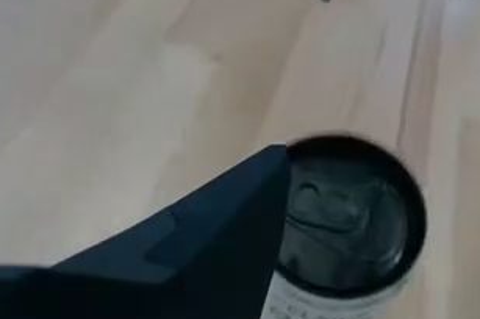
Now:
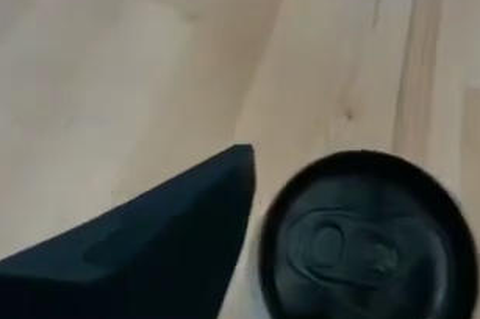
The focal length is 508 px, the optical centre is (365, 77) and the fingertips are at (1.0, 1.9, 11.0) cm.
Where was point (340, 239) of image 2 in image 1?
[316, 196]
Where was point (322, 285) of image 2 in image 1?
[301, 228]
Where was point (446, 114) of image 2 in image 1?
[445, 140]
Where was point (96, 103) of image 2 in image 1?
[133, 129]
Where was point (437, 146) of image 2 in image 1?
[435, 167]
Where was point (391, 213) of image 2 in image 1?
[360, 181]
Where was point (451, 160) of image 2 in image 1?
[449, 179]
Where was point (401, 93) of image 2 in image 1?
[402, 120]
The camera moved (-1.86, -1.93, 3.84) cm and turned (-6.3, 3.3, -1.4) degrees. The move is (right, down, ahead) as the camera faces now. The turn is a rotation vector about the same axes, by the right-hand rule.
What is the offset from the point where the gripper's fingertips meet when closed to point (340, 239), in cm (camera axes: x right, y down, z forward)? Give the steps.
Match in image 1: (316, 196)
Lens distortion: small
With the camera's turn undone = (316, 196) rotated by (6.3, -3.3, 1.4) degrees = (285, 137)
Shift in y = 137 - 239 = -102 px
Pixels from centre = 137 - 77 = 60 px
Depth = (focal length · move down - pixels from centre · move ahead) / shift = (508 · (-1.93) - 60 · 3.84) / (-102) = (-980.44 - 230.4) / (-102) = -1210.84 / (-102) = 11.9 cm
Right of the camera = (x - centre x) · depth / focal length = (340 - 365) · 11.9 / 508 = -0.6 cm
Down from the camera = (y - centre y) · depth / focal length = (239 - 77) · 11.9 / 508 = 3.8 cm
From the fingertips = (right, down, depth) - fingertips = (-0.6, 3.8, 11.9) - (1.0, 1.9, 11.0) = (-1.6, 1.9, 0.9) cm
Would the fingertips close on that exact spot? no
